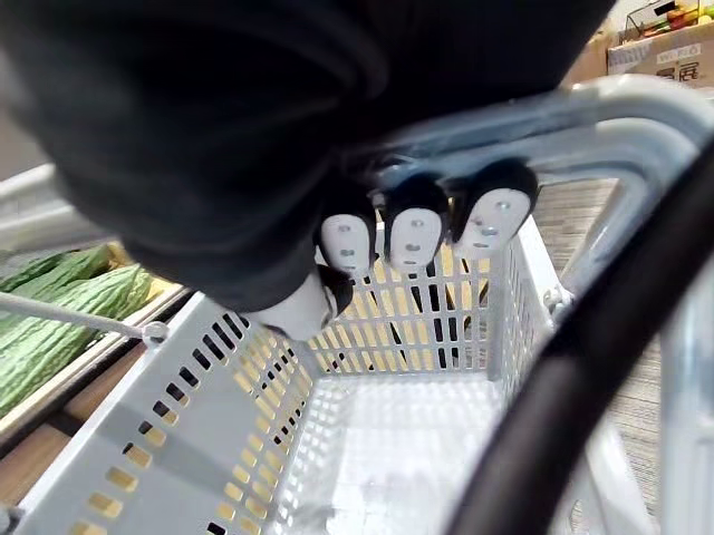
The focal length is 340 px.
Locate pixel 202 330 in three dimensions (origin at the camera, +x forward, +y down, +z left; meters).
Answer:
(0.254, 0.038, 0.109)

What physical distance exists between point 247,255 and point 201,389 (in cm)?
21.7

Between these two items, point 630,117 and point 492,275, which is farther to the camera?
point 492,275

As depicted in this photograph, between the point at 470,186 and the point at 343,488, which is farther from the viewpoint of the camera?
the point at 343,488

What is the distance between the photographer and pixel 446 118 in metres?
0.07

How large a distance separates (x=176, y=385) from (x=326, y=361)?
0.614 feet

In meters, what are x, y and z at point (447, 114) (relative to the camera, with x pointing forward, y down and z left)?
(0.066, -0.033, -0.020)

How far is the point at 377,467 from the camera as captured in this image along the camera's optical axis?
30.5 centimetres

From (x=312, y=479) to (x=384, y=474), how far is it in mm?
67

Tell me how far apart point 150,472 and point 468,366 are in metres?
0.28

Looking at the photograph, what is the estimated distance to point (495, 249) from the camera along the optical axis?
0.301 ft

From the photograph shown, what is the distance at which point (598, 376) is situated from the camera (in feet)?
0.17

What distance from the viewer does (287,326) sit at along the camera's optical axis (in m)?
0.10

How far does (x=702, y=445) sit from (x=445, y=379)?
285mm

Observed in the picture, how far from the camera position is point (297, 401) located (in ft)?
1.18

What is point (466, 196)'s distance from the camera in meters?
0.08

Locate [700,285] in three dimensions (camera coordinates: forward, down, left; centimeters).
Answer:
(6.6, 0.1, -7.0)

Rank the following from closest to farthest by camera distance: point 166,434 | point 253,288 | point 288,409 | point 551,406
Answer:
point 551,406, point 253,288, point 166,434, point 288,409

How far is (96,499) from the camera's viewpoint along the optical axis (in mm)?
176

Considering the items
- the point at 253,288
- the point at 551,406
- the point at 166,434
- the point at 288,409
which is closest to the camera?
the point at 551,406

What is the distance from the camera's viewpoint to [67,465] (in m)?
0.17

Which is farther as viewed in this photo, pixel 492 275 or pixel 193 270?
pixel 492 275

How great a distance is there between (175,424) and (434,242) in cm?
22.3
